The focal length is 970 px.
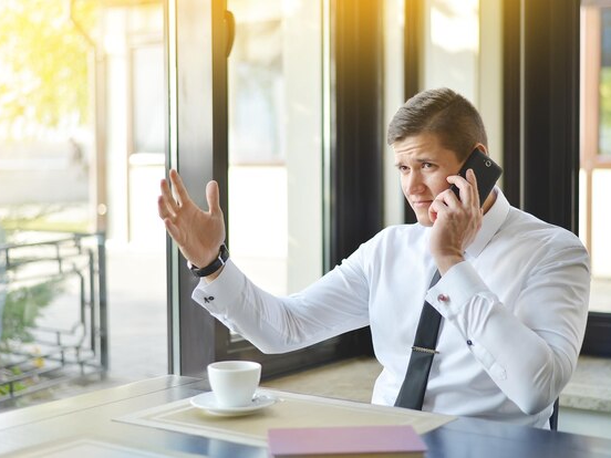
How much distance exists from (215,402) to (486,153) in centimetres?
86

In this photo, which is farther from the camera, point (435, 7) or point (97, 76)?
point (435, 7)

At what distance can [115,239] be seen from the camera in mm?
2963

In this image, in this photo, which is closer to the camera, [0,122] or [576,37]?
[0,122]

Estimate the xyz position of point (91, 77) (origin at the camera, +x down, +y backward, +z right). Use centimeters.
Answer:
(-44, -284, -62)

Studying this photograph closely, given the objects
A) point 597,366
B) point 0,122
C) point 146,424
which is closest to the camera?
point 146,424

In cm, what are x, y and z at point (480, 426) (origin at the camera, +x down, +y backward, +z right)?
(31, -152, 27)

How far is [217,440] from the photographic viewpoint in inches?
56.4

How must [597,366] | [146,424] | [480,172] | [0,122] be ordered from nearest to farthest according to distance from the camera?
[146,424] < [480,172] < [0,122] < [597,366]

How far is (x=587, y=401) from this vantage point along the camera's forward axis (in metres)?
3.15

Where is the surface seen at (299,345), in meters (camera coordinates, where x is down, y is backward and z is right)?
(0.27, -2.27, -0.01)

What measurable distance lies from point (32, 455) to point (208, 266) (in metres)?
0.69

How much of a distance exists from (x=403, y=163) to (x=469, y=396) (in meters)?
0.51

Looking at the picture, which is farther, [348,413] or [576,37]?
[576,37]

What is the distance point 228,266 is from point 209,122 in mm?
1064

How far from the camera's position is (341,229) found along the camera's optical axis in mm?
3755

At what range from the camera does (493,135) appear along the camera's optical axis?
11.8 ft

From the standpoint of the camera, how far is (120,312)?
118 inches

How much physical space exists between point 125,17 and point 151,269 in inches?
30.7

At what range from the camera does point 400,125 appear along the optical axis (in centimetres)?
207

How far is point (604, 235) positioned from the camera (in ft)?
11.6

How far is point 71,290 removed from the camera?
2.82 m

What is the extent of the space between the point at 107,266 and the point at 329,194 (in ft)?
3.51
